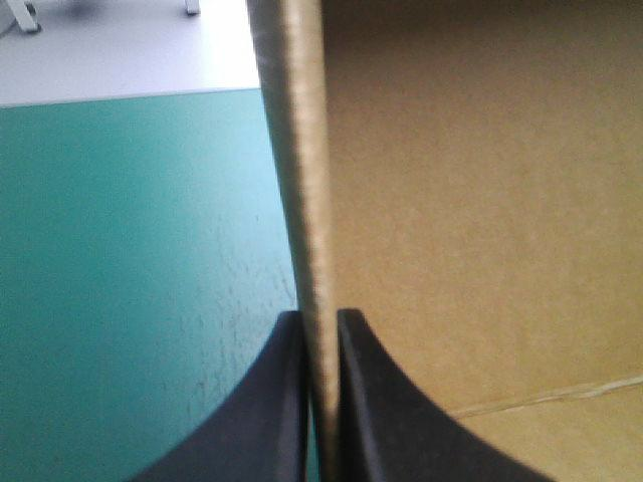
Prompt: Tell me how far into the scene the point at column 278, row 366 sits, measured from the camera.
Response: 3.5 inches.

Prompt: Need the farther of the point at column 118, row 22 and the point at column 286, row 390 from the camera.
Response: The point at column 118, row 22.

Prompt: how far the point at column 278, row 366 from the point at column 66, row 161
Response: 19.4 inches.

